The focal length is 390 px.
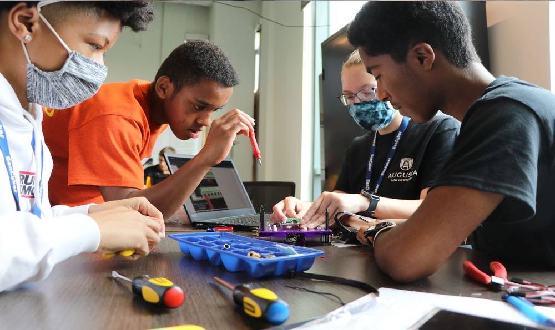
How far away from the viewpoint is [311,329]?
0.43m

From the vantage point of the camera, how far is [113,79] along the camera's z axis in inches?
196

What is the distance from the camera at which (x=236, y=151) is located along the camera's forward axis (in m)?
4.65

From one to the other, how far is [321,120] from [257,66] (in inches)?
78.2

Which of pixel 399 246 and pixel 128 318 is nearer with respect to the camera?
pixel 128 318

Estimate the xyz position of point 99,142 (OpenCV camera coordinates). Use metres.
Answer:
(-0.55, -0.07, 1.21)

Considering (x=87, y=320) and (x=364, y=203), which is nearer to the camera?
(x=87, y=320)

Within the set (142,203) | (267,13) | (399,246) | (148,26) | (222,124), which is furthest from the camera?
(267,13)

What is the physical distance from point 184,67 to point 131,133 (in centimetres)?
38

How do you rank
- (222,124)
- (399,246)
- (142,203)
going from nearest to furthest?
(399,246)
(142,203)
(222,124)

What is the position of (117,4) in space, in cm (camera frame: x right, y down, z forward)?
(-34, -34, 83)

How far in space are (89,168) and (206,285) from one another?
2.61ft

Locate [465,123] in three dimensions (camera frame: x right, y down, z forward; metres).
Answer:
(0.34, -0.08, 0.71)

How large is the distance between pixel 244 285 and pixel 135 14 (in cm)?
69

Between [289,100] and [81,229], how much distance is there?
3447 millimetres

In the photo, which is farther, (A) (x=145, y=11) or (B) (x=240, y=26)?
(B) (x=240, y=26)

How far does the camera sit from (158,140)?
17.0 feet

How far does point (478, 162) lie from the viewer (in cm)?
62

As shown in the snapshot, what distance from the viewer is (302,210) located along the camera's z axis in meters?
1.23

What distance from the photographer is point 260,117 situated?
438cm

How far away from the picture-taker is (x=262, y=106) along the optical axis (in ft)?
14.2

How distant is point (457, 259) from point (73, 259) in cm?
78

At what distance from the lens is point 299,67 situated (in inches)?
146
